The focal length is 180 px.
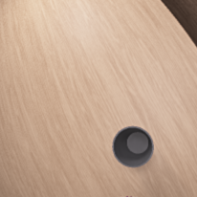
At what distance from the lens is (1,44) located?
1.986 ft

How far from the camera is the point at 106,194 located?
1.288ft

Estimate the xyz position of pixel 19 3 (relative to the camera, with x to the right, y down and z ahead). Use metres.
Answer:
(-0.338, -0.392, 0.616)

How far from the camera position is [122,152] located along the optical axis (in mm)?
351

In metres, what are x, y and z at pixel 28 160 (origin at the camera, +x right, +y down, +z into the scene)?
(-0.218, 0.178, 0.485)

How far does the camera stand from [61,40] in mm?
500

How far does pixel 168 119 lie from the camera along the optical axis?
370mm

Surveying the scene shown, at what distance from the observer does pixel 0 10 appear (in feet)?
2.165

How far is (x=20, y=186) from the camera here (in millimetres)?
487

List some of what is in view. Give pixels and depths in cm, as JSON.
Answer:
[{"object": "cup", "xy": [133, 146], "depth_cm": 38.4}]

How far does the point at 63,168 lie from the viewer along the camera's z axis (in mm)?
441
